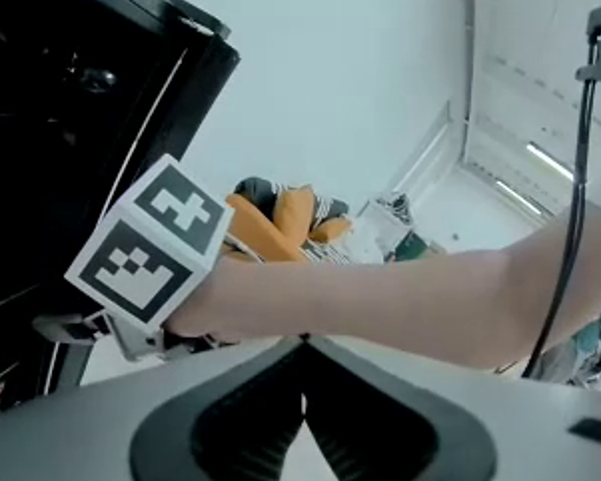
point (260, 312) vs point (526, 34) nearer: point (260, 312)
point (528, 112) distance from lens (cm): 295
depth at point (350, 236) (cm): 230
